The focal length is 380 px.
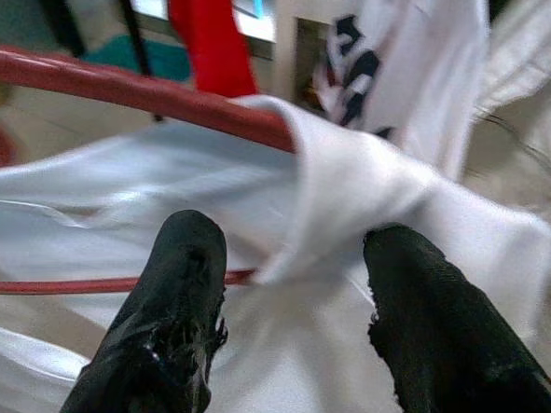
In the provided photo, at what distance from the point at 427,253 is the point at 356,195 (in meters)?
0.020

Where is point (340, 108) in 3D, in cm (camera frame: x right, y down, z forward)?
(9.5, -14.4, 55.0)

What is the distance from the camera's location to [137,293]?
2.55 inches

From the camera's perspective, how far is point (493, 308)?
0.067 meters

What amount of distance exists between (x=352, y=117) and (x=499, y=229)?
411mm

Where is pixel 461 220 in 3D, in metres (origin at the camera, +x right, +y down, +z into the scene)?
(0.051, 0.004, 0.104)

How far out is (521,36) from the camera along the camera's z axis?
1.149 feet

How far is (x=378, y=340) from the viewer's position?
0.087m

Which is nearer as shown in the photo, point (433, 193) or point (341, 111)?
point (433, 193)

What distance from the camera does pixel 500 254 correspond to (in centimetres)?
10.6

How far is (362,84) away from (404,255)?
0.433m

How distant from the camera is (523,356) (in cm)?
6.2

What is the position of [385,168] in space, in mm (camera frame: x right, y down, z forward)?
(26, -9, 90)

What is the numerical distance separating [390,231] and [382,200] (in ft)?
0.035

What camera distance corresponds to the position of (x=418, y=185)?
0.326 feet

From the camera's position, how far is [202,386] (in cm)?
6.7

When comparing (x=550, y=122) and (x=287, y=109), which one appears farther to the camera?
(x=550, y=122)

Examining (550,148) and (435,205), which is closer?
(435,205)

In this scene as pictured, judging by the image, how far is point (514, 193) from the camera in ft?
1.593

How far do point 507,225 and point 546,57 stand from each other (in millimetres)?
327

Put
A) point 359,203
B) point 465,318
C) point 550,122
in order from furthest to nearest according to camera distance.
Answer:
point 550,122, point 359,203, point 465,318

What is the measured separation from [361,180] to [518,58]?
1.180ft

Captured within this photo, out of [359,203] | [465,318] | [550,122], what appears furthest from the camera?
[550,122]
